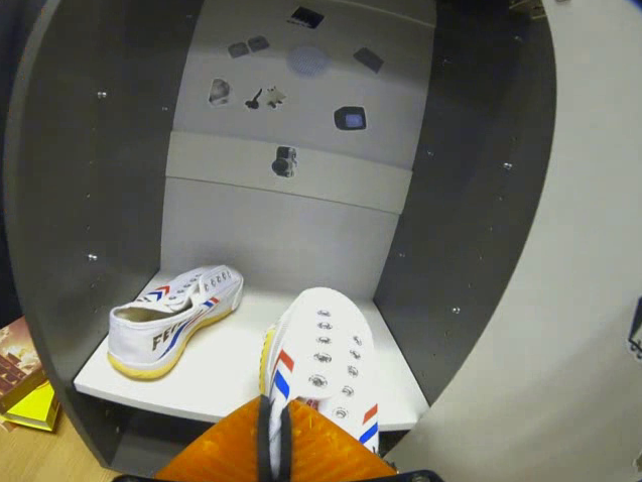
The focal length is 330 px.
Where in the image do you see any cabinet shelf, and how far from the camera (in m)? (227, 369), 0.289 m
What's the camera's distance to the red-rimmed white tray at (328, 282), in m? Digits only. no red-rimmed white tray in view
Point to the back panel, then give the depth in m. (288, 219), 0.469 m
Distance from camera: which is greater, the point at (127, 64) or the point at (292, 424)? point at (127, 64)
